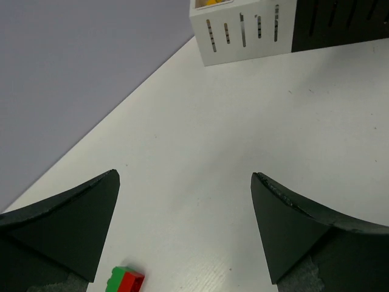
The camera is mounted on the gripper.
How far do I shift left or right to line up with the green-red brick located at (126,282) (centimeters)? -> About 9.1 centimeters left, I think.
